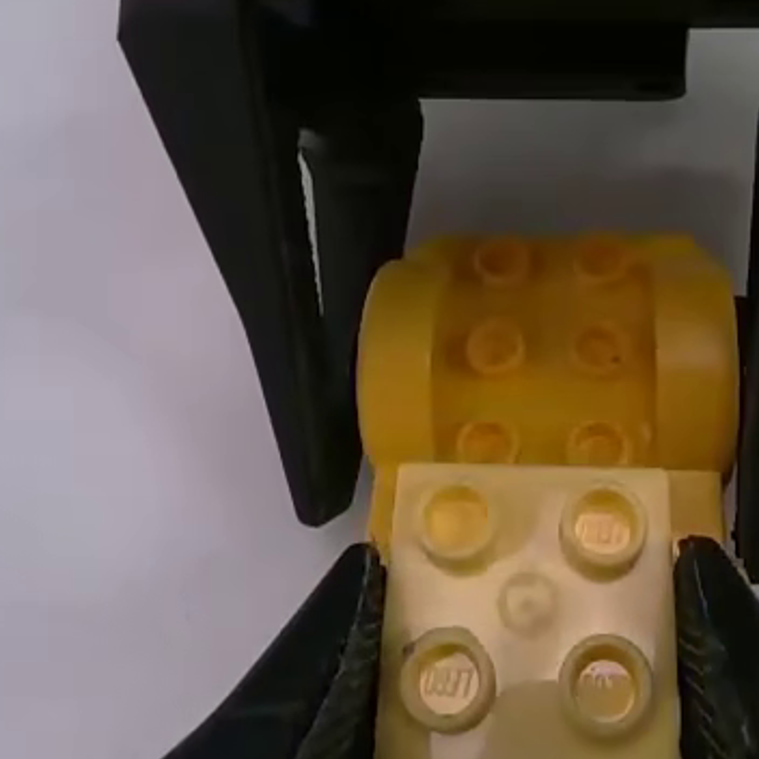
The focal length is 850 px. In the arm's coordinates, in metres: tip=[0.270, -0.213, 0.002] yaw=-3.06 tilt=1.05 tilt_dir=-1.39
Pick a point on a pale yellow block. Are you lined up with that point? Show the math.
Pale yellow block: at (529, 630)
Going straight down, the gripper lands at: (510, 596)
Gap right in the image: about 0.003 m
Gap up in the image: about -0.005 m
Image right, in the arm's axes = (cos(yaw), sin(yaw)) = (cos(-3.06), sin(-3.06)) = (-0.997, -0.082)
Image up, in the arm's axes = (-sin(yaw), cos(yaw)) = (0.082, -0.997)
Move = gap right * image right + gap up * image up = 0.003 * (-0.997, -0.082) + (-0.005) * (0.082, -0.997) = (-0.003, 0.005) m
Target = tip + move = (0.270, -0.213) + (-0.003, 0.005) = (0.267, -0.208) m
Length of the move = sqrt((-0.003)^2 + 0.005^2) = 0.006 m
Lined up (within 0.02 m)? 0.006 < 0.02, so yes
